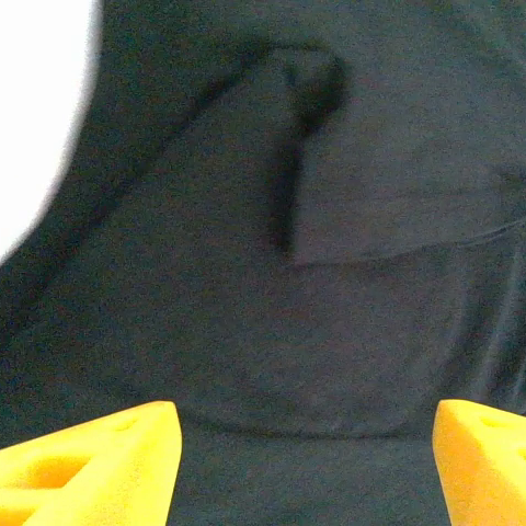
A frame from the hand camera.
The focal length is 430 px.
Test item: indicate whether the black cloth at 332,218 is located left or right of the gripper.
right
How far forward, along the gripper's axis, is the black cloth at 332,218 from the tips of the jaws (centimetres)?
9.4 cm
